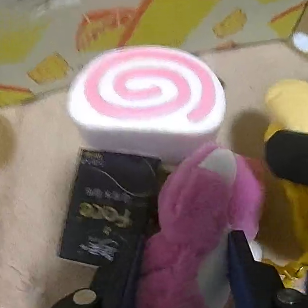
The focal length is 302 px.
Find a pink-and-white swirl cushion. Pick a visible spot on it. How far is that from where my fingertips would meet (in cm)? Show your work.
Where the fingertips would meet: at (185, 240), depth ≈ 13.1 cm
Pink-and-white swirl cushion: at (146, 98), depth ≈ 14.5 cm
Forward = object depth - fingertip depth = 14.5 - 13.1 = 1.4 cm
Right of the fingertips ≈ -1.9 cm
Down from the fingertips ≈ -6.6 cm
Total distance = sqrt(forward^2 + right^2 + down^2) = sqrt(1.4^2 + (-1.9)^2 + (-6.6)^2) = 7.0 cm
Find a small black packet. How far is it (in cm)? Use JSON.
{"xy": [107, 205], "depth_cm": 15.4}
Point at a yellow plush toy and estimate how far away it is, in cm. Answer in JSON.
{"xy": [307, 118], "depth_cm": 12.3}
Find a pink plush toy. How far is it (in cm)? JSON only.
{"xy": [190, 235], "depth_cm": 10.8}
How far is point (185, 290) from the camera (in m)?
0.10
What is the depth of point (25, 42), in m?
0.14
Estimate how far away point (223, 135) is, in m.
0.20
